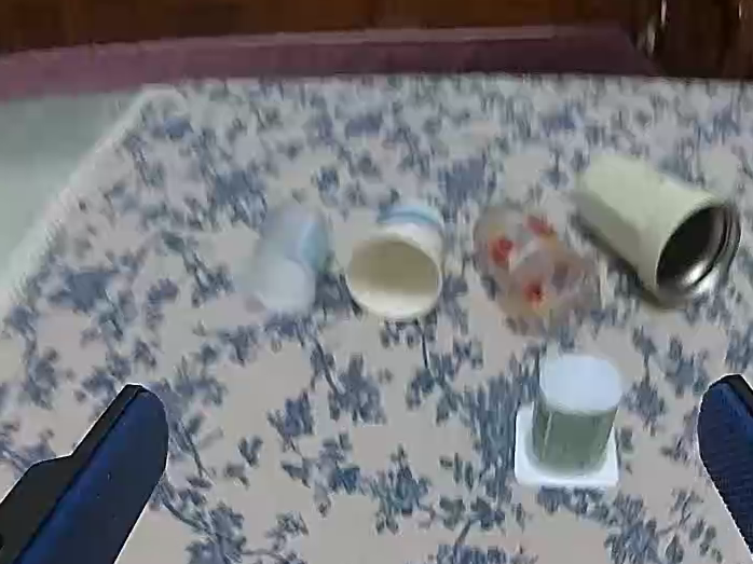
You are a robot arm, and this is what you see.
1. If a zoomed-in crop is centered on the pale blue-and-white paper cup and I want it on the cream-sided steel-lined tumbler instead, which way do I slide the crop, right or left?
Right
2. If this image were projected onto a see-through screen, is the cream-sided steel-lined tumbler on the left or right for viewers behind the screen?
Left
